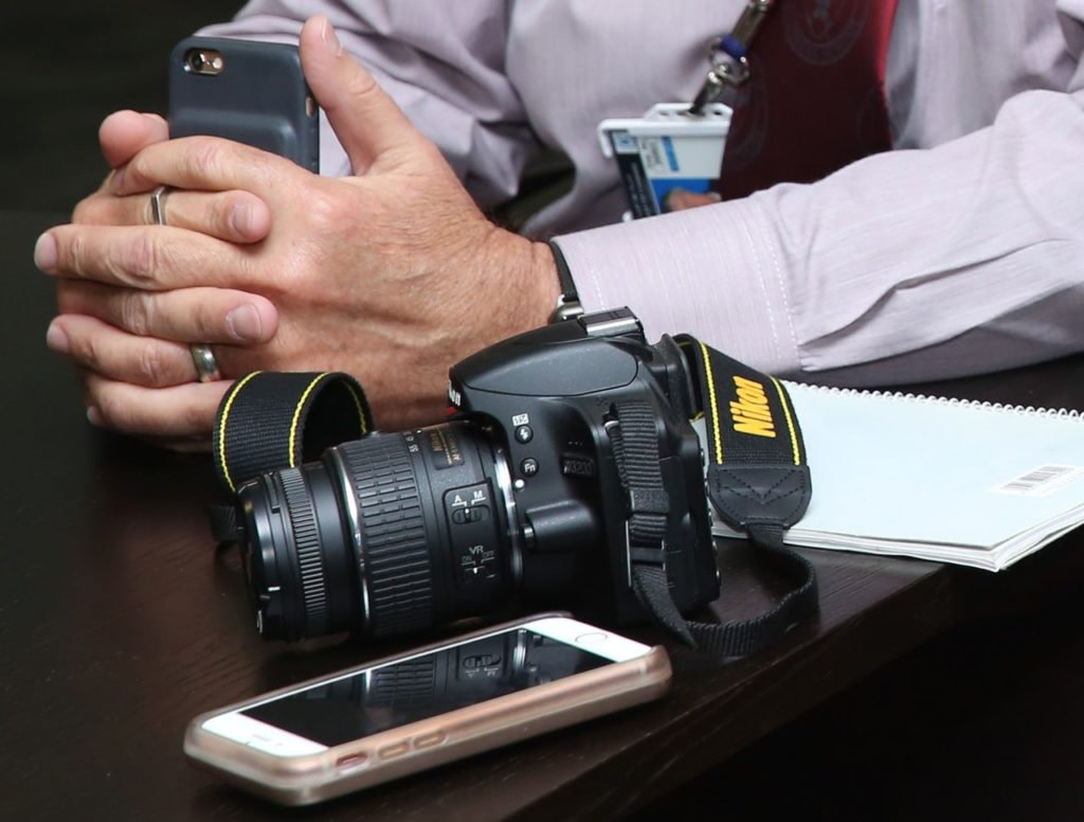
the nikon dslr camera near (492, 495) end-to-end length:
15.6 cm
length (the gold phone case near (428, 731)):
14.2 cm
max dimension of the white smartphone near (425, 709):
14.7 cm
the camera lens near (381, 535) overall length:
9.0 cm
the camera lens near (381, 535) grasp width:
6.4 cm
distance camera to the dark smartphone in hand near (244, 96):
96.8 cm
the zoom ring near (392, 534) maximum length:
6.5 cm
